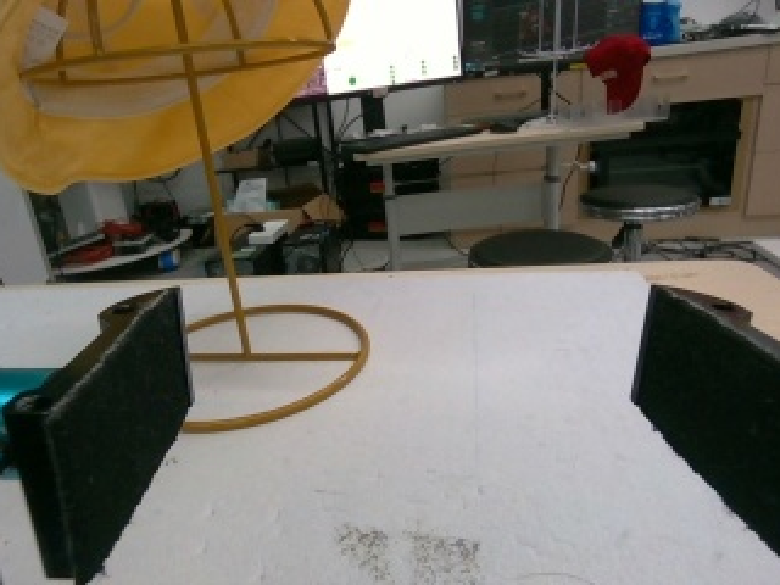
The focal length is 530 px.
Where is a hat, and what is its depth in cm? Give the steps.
Position in the image: (620, 54)
Edge pixels: (610, 38), (636, 96)
Span in pixels = sqrt((636 - 610)^2 + (96 - 38)^2) = 64 px
Actual span: about 16.9 cm
Depth = focal length * actual span / span in pixels = 530 * 16.9 / 64 = 140.0 cm
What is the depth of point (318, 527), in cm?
20.1
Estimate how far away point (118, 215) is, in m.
2.864
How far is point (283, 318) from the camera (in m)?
0.401
